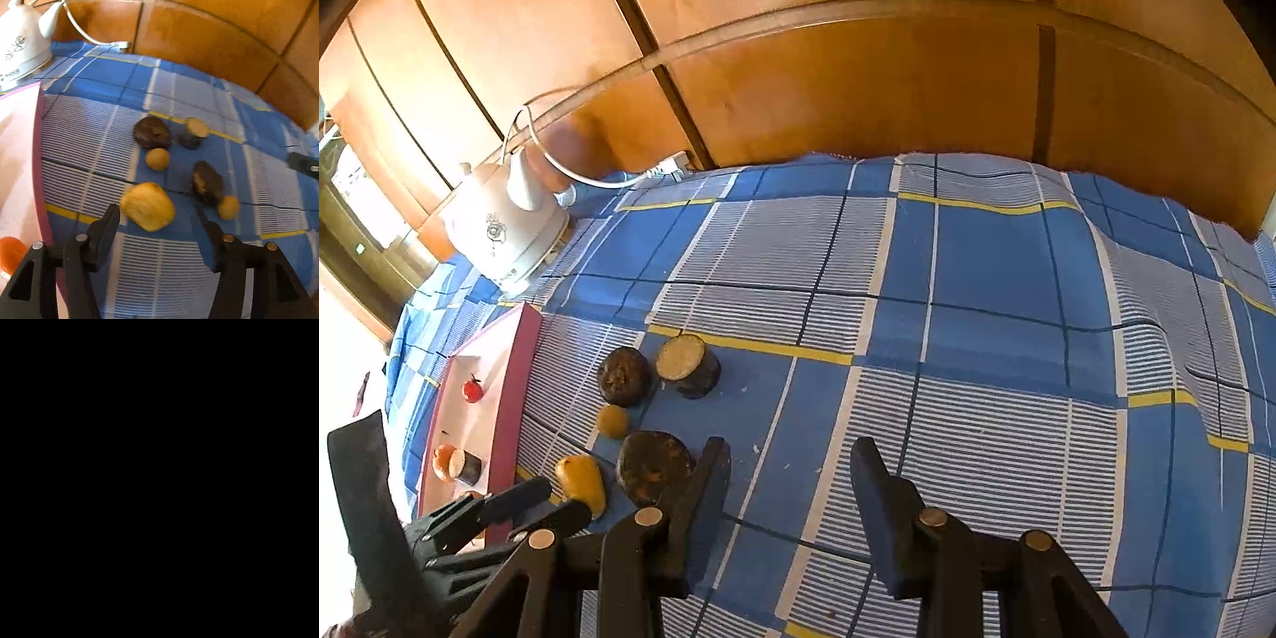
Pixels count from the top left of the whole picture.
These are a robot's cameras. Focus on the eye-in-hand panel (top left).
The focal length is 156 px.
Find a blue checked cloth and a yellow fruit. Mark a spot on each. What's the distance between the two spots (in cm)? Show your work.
Blue checked cloth: pixel (94, 146), depth ≈ 16.3 cm
Yellow fruit: pixel (147, 206), depth ≈ 12.2 cm
Offset in the image plane ≈ 8.1 cm
Depth offset = 16.3 − 12.2 = 4.1 cm
Total distance = √(offset in the image plane² + depth offset²) = √(8.1² + 4.1²) = 9.1 cm
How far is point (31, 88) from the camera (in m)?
0.150
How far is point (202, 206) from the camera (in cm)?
16.1
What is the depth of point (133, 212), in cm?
12.6
